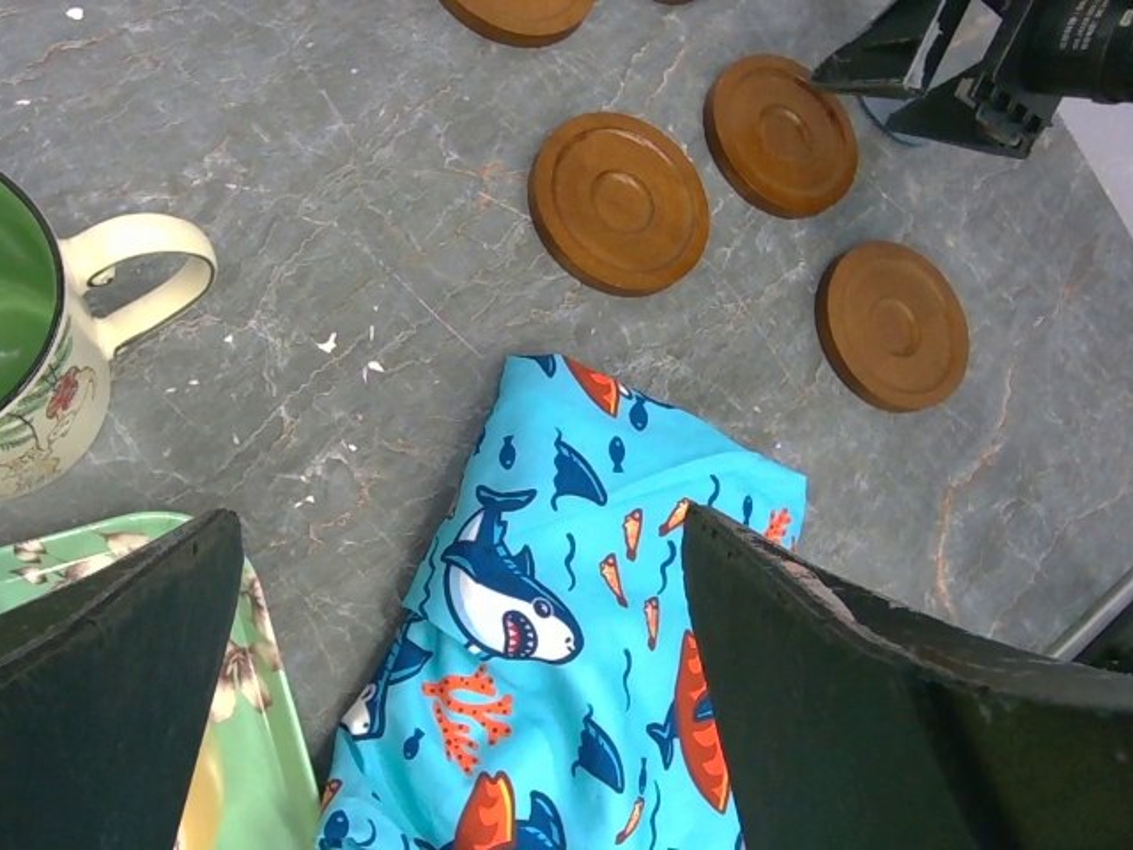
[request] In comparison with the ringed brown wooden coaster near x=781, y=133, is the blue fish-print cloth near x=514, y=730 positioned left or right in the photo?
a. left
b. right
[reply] a. left
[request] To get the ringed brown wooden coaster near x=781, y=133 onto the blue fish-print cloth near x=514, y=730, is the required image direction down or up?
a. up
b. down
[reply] b. down
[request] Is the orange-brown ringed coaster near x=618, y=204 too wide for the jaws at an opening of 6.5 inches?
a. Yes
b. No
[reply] b. No
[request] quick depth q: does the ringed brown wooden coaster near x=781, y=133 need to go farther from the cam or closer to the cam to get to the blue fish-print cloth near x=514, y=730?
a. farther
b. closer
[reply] b. closer
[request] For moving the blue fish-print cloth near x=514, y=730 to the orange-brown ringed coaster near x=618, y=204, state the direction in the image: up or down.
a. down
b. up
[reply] b. up
